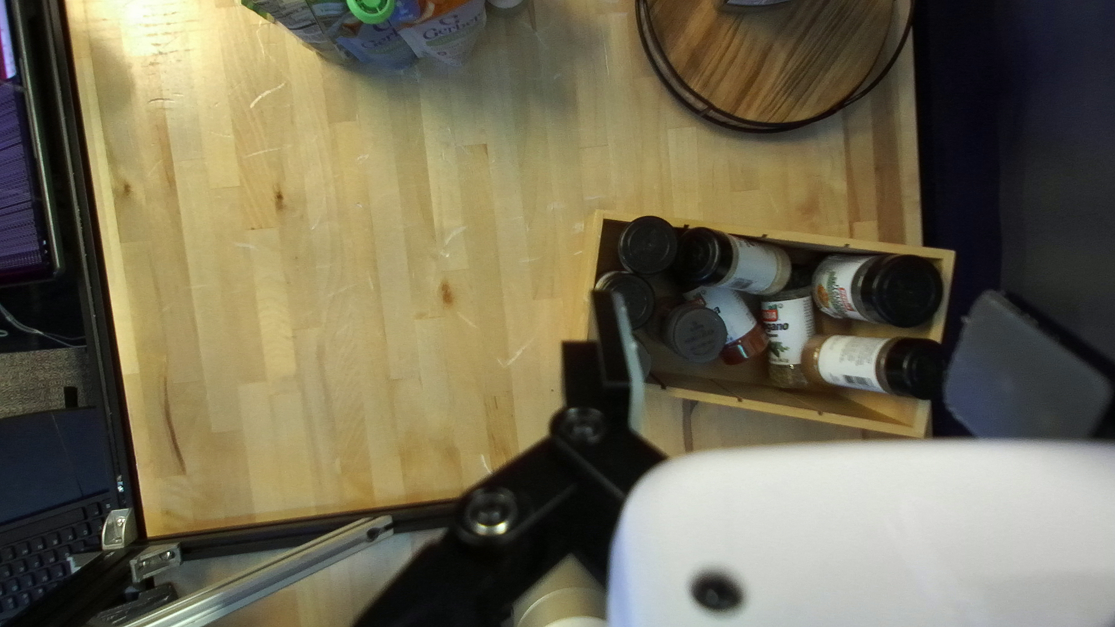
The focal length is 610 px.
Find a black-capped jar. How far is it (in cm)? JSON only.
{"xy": [873, 288], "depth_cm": 45.5}
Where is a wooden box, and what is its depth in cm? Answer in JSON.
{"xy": [722, 384], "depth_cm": 55.5}
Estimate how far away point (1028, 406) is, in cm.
13.2
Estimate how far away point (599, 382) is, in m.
0.124
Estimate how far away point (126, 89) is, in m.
0.545
